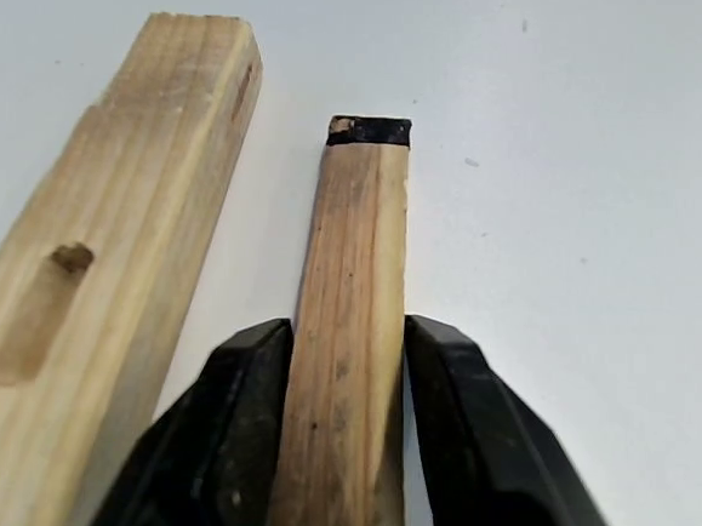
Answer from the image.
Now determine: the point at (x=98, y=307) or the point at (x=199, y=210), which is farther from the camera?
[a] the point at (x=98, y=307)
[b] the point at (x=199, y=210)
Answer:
b
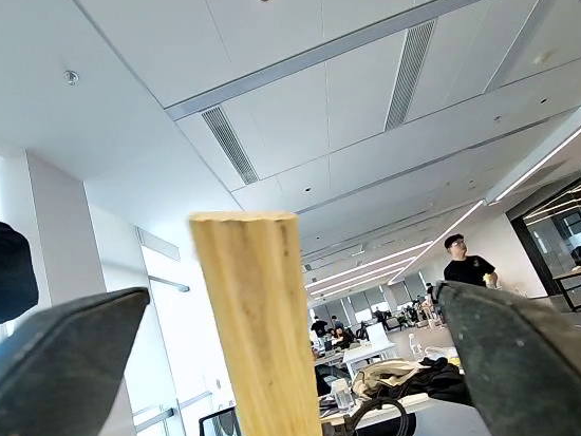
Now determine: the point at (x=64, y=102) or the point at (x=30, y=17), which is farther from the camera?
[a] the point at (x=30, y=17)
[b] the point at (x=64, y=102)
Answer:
b
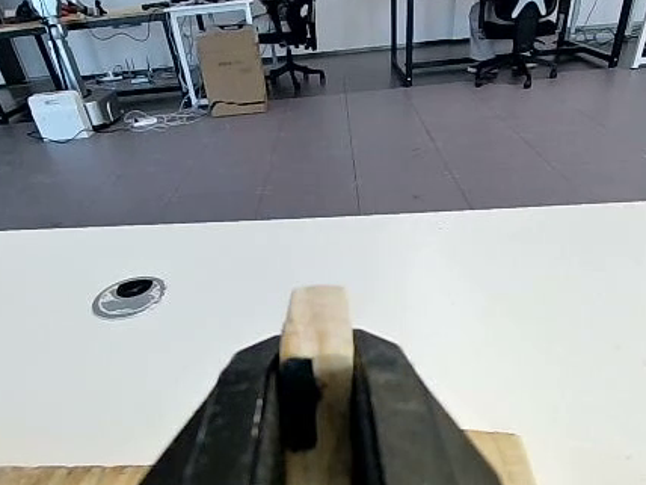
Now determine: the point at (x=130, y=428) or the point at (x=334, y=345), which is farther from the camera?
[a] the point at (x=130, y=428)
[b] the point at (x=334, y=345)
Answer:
a
